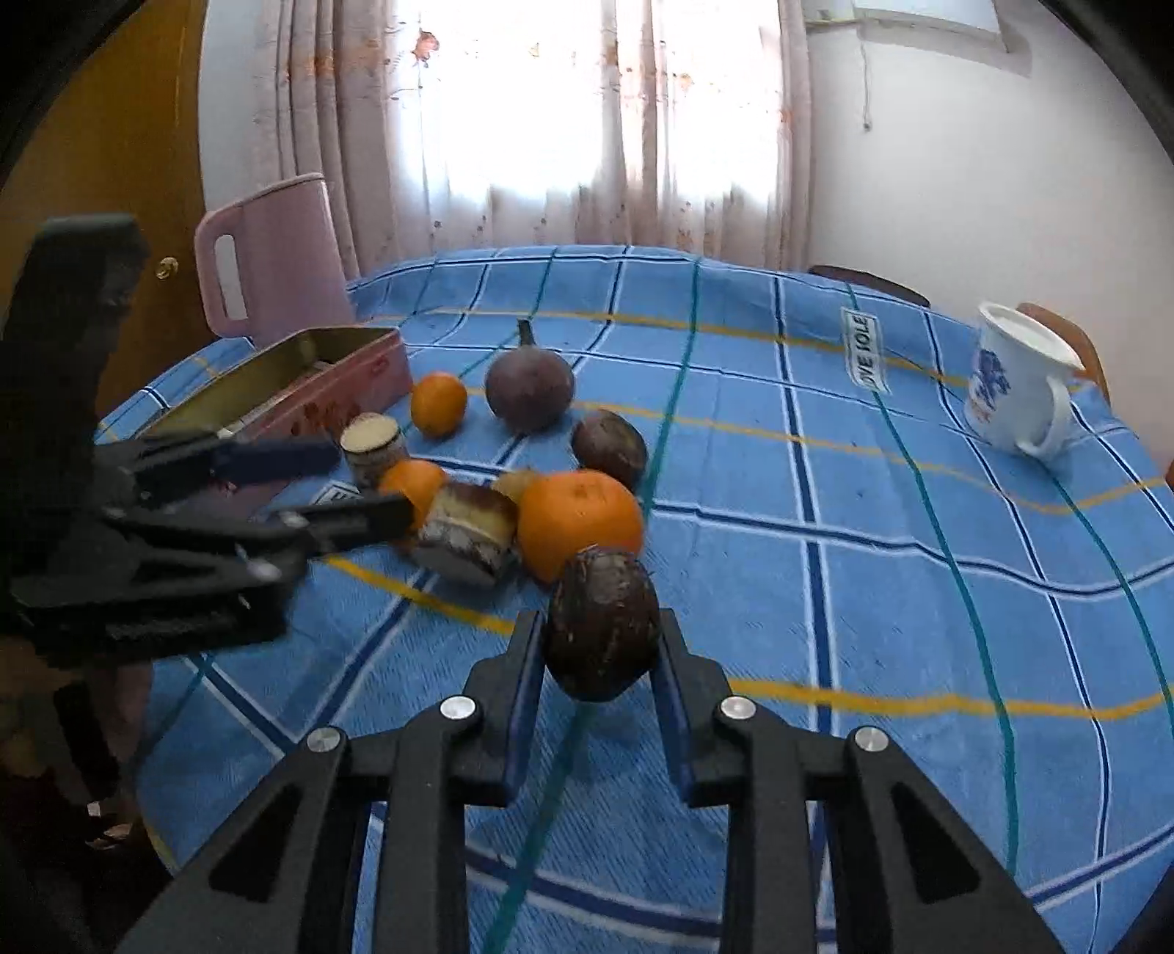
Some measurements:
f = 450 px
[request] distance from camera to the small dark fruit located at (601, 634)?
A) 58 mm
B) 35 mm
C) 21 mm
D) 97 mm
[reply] D) 97 mm
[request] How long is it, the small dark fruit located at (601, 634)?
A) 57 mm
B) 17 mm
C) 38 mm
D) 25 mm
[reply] C) 38 mm
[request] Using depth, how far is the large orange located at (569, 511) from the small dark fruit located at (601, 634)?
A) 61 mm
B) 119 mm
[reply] A) 61 mm
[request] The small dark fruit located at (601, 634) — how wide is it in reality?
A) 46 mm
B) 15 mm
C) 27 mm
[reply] C) 27 mm
